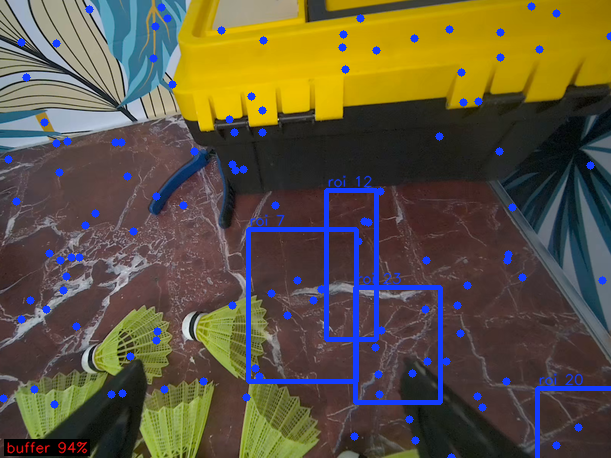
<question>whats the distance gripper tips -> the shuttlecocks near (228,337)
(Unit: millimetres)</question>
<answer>122 millimetres</answer>
